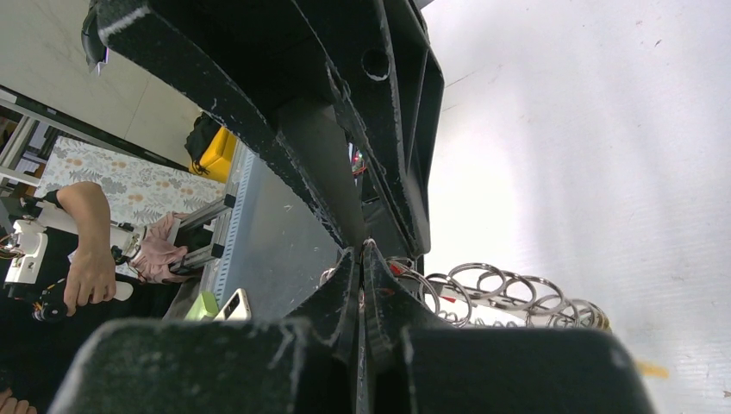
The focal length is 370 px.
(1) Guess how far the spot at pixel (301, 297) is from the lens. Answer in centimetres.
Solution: 57.8
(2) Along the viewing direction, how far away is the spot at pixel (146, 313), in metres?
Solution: 1.023
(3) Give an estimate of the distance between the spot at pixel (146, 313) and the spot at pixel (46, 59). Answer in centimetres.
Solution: 205.9
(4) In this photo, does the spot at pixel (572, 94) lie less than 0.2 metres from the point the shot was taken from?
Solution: No
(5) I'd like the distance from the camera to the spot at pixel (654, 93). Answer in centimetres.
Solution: 33.8
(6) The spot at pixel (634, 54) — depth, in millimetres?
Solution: 364
